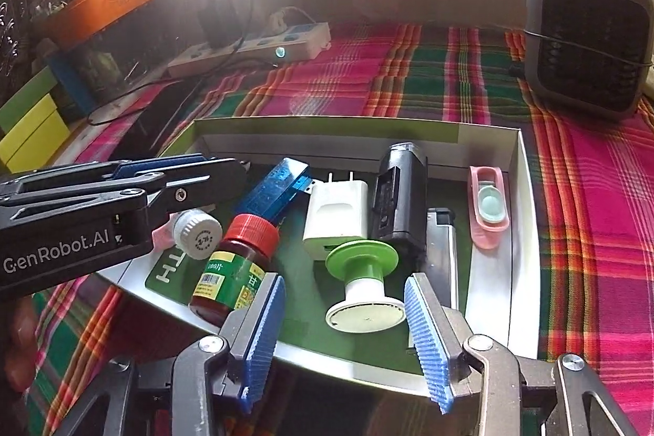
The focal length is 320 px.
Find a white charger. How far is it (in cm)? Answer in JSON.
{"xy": [337, 215], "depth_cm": 16.6}
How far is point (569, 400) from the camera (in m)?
0.051
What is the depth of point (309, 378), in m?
0.132
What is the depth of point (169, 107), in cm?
34.1
